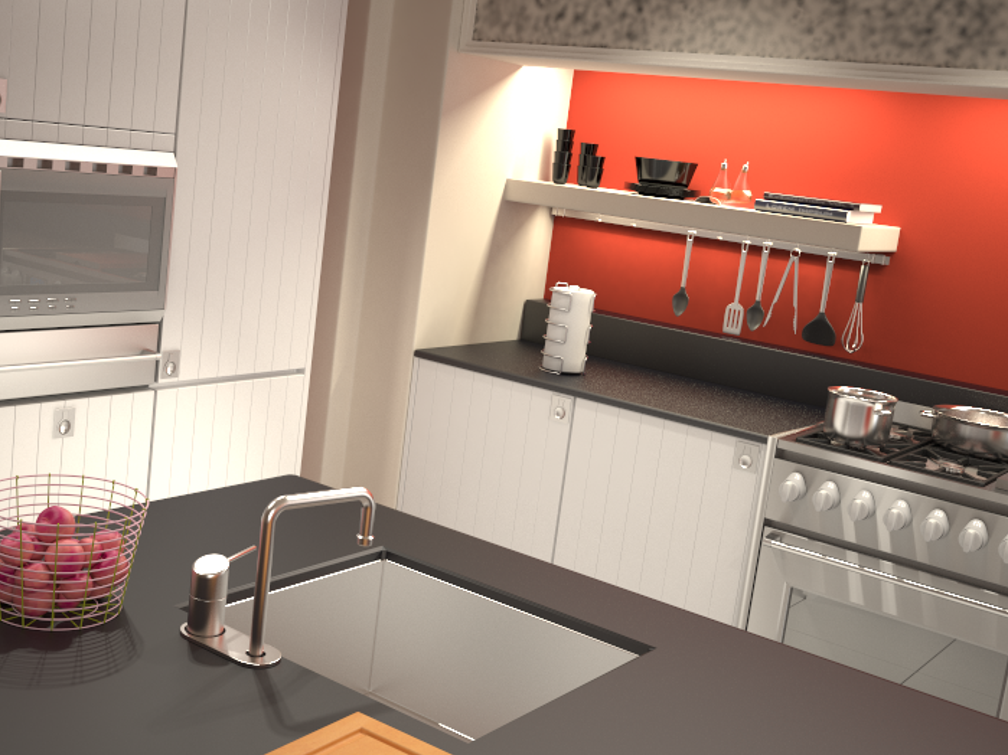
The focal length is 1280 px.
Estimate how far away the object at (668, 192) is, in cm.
469.5
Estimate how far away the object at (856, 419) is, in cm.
381.5
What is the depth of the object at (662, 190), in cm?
469.3
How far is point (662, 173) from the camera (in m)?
4.628
